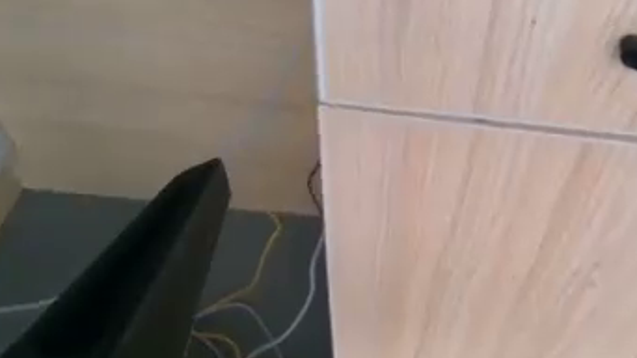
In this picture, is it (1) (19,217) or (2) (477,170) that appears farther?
(1) (19,217)

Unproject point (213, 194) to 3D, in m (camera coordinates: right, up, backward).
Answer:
(-0.019, -0.003, -0.117)

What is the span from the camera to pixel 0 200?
129.7 centimetres

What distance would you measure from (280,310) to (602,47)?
3.068 ft

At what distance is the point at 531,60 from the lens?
1.104 ft

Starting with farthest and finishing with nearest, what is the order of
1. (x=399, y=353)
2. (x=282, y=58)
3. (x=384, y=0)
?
(x=282, y=58) → (x=399, y=353) → (x=384, y=0)

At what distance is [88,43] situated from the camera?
0.990 m

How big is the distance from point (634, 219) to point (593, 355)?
9.60 inches

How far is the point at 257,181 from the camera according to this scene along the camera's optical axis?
1187 mm

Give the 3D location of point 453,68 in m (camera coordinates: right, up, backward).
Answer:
(0.080, 0.065, -0.351)

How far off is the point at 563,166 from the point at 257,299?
85.4 cm

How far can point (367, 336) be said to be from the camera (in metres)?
0.663

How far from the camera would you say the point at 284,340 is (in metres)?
1.135

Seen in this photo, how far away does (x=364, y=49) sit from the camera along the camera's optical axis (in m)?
0.348

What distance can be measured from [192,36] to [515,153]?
641 millimetres

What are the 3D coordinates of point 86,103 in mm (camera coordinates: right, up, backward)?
(-377, 124, -1101)

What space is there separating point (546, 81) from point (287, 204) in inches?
35.59

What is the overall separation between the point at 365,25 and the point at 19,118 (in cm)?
99.1

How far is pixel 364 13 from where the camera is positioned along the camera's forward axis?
0.327m

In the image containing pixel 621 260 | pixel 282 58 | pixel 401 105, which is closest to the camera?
pixel 401 105

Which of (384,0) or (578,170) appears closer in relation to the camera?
(384,0)

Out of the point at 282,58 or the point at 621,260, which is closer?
the point at 621,260

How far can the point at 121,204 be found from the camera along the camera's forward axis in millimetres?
1314
